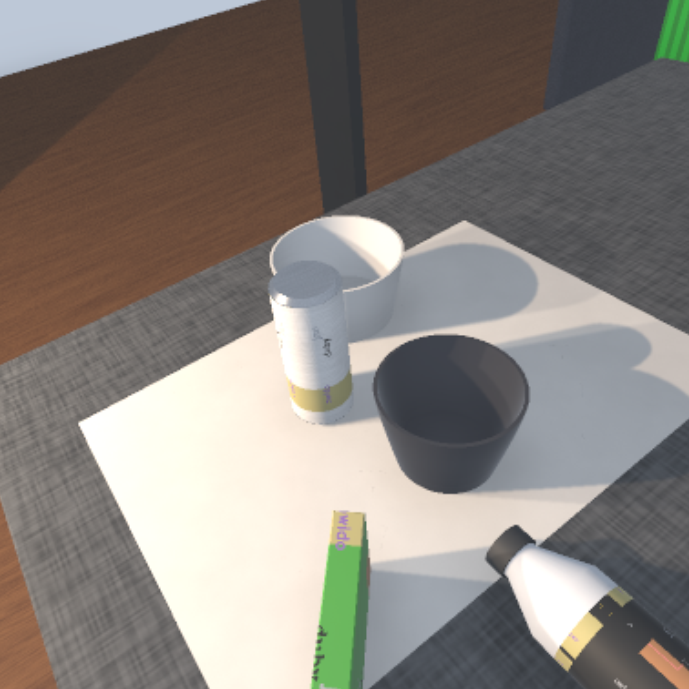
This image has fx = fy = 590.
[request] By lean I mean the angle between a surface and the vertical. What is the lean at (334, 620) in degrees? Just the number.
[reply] 90
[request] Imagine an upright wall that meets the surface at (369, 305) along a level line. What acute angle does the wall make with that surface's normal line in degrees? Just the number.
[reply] 81
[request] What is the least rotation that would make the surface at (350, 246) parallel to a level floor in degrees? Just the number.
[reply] 81
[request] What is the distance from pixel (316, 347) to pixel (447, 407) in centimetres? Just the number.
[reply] 12.9
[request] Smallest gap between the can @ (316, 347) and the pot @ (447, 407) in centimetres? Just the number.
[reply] 3.1
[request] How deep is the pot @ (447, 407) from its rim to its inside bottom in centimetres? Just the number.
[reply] 7.0
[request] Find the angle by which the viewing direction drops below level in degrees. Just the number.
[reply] 43
